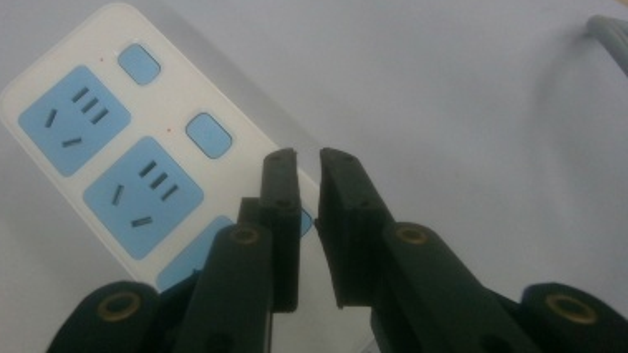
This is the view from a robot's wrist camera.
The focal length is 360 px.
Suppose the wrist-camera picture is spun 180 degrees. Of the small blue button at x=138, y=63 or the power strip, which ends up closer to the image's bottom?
the small blue button
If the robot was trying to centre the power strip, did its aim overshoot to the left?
no
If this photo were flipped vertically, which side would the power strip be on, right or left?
left
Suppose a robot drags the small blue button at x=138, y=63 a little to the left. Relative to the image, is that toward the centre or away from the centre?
away from the centre
